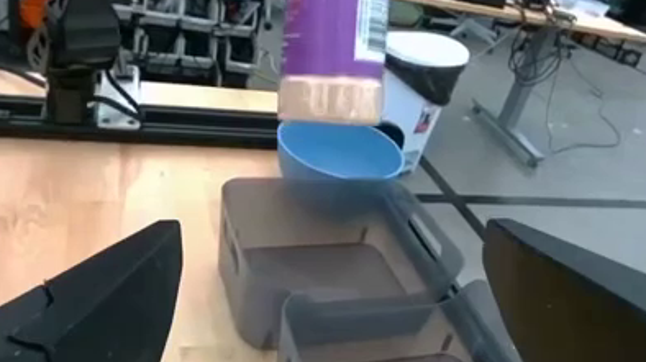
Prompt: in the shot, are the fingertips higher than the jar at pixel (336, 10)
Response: No.

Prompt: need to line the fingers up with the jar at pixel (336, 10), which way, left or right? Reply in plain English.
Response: To line up with the jar at pixel (336, 10), the gripper must shift right.

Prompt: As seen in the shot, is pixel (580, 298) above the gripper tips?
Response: No.

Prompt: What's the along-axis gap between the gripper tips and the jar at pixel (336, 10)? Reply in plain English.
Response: In the gripper's forward direction, the gap from the tips to the jar at pixel (336, 10) measures 0.127 m.

